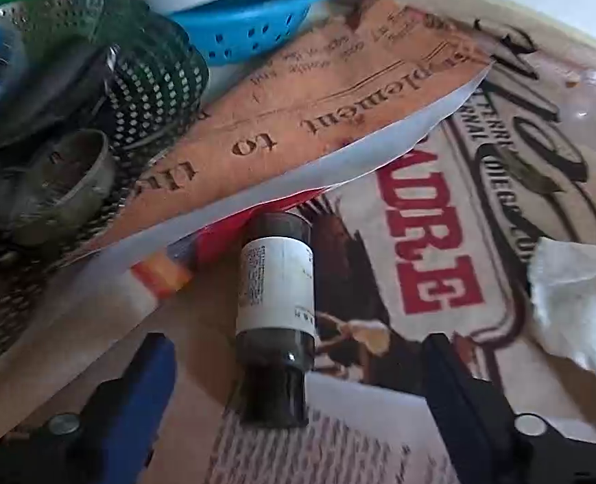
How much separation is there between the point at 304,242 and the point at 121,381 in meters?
0.08

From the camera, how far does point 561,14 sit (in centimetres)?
23.3

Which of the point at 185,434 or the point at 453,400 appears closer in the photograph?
the point at 453,400

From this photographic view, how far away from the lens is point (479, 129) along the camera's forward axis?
0.21 m

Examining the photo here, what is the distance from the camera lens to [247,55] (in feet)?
0.70

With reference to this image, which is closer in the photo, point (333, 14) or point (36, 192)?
point (36, 192)

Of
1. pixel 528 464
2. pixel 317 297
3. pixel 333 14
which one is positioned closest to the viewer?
pixel 528 464

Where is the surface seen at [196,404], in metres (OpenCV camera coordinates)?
(-0.033, 0.054, 0.130)

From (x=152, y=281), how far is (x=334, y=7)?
214 mm

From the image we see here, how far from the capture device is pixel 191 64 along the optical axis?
0.15 metres

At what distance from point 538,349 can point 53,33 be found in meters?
0.24

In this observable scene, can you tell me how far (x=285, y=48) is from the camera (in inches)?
8.78

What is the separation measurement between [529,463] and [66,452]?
0.09m

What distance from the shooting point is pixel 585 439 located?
0.12 metres

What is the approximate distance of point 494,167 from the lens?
19.8 cm

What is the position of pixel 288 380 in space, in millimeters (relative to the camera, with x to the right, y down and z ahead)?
(-3, 42, 124)

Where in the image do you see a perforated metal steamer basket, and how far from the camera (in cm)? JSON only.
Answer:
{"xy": [21, 121], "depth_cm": 12.2}

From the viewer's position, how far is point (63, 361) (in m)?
0.12
